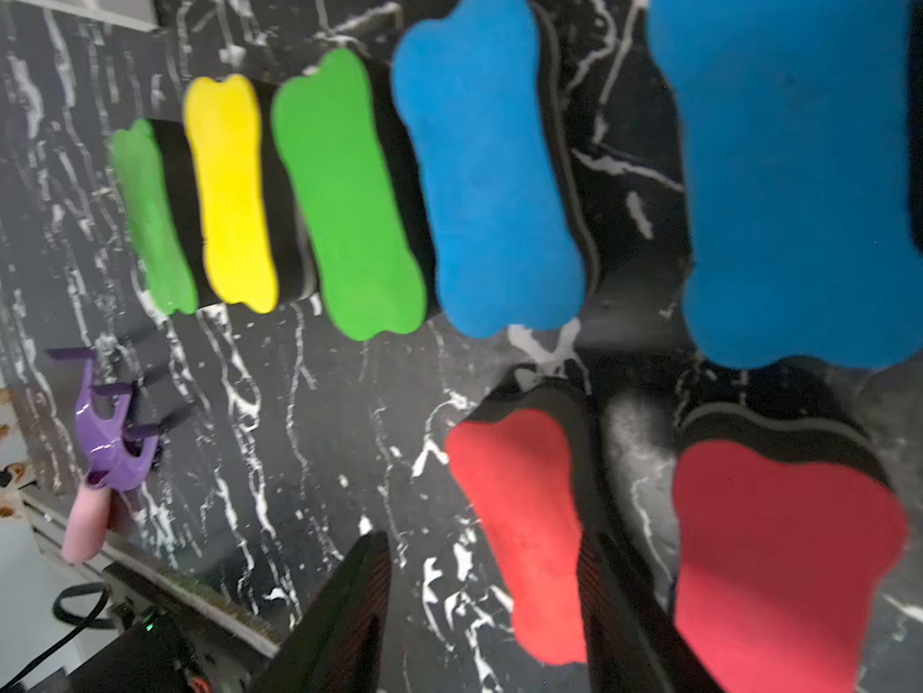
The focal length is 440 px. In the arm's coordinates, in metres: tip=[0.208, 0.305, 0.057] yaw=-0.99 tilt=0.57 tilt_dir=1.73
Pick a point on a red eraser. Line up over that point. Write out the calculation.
Red eraser: pixel (520, 503)
Where the gripper would land: (532, 494)
Gap right in the image ~ -0.004 m
Gap up in the image ~ -0.004 m
Image right, in the arm's axes = (cos(yaw), sin(yaw)) = (cos(-0.99), sin(-0.99)) = (0.549, -0.836)
Image up, in the arm's axes = (-sin(yaw), cos(yaw)) = (0.836, 0.549)
Move = gap right * image right + gap up * image up = -0.004 * (0.549, -0.836) + (-0.004) * (0.836, 0.549) = (-0.006, 0.001) m
New position = tip + move = (0.208, 0.305) + (-0.006, 0.001) = (0.202, 0.306) m
Length of the move = sqrt((-0.006)**2 + 0.001**2) = 0.006 m
Lined up before moving (within 0.02 m)? 0.006 < 0.02, so yes
